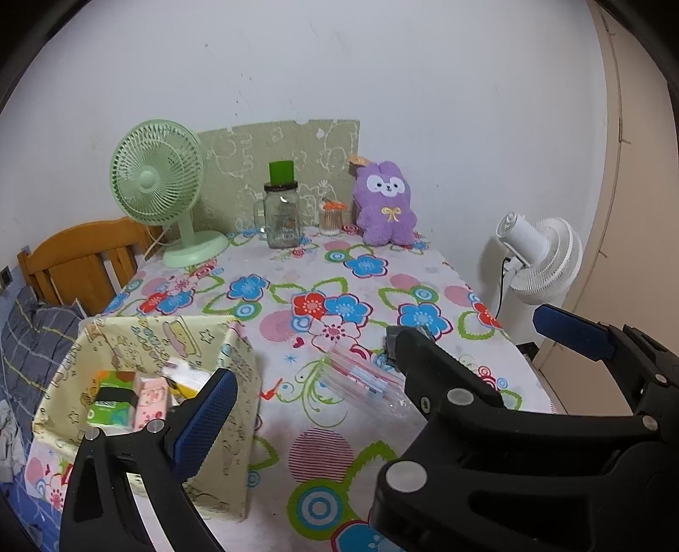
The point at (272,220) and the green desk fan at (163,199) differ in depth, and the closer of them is the green desk fan at (163,199).
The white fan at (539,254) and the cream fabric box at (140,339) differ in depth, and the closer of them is the cream fabric box.
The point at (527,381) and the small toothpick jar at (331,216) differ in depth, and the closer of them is the point at (527,381).
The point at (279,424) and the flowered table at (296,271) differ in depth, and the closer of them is the point at (279,424).
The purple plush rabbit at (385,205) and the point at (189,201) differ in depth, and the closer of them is the point at (189,201).
